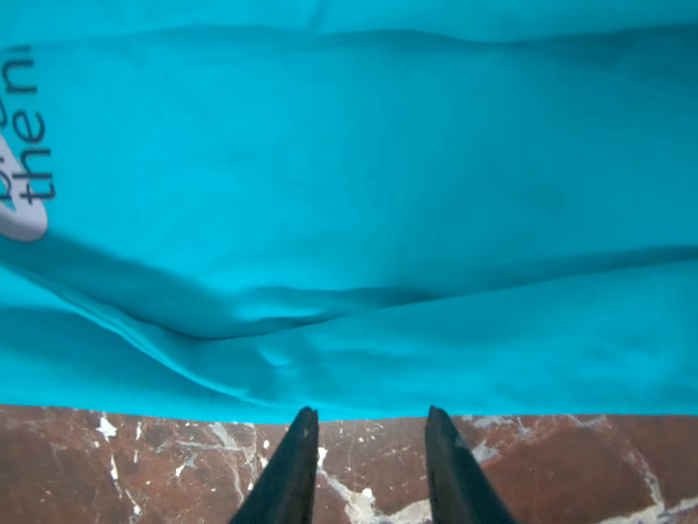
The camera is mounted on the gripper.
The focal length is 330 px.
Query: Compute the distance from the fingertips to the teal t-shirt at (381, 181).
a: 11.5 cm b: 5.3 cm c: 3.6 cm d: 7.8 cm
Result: d
